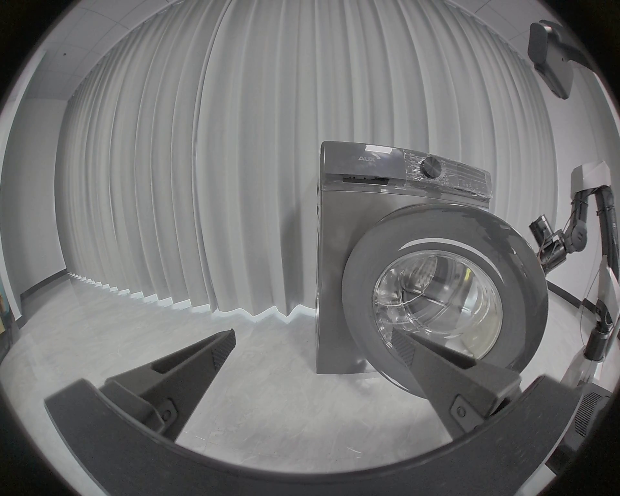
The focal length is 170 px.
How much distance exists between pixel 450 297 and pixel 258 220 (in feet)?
2.980

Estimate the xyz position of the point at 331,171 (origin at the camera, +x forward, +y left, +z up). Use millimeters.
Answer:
(378, -52, 182)

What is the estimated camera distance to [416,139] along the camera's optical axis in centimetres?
72.9

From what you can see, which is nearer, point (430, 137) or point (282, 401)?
point (282, 401)

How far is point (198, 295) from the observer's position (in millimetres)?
969

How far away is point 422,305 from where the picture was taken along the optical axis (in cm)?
51.9

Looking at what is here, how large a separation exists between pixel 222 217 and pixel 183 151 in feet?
1.502

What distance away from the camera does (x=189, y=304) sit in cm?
101.6

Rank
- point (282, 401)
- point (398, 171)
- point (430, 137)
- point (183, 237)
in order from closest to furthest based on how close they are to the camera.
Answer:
point (398, 171) < point (282, 401) < point (430, 137) < point (183, 237)

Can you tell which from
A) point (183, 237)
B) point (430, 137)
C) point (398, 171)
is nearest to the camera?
point (398, 171)

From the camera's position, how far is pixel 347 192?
401 millimetres

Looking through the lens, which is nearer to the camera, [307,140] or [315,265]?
[307,140]

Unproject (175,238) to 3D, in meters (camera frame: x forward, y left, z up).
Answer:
(0.887, 0.843, 0.060)

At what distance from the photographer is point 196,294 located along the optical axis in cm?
96.6

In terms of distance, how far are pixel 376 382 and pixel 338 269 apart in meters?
0.549

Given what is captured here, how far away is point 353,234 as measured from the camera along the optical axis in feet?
1.418

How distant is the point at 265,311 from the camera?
1.019 metres

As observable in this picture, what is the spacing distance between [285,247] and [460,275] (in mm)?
775

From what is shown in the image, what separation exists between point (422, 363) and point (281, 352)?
833 millimetres

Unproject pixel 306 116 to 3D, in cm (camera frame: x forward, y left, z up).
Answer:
(73.0, 1.7, 67.2)

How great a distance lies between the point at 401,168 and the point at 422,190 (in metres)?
0.084

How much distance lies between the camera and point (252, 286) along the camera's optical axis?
2.999 feet

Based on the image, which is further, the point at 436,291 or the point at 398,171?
the point at 436,291
